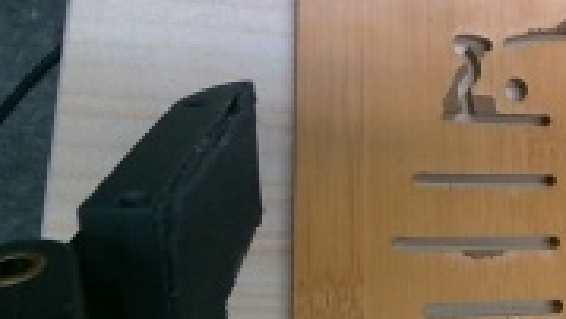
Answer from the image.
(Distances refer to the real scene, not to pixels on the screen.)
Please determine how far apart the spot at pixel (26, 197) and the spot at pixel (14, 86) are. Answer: 12.8 cm
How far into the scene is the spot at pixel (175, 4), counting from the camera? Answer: 16.8 cm
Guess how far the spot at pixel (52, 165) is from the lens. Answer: 16.2 cm
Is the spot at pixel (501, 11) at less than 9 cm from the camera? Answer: nope
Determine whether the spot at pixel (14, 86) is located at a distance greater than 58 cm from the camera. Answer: yep
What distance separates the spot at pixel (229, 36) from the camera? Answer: 16.8 cm
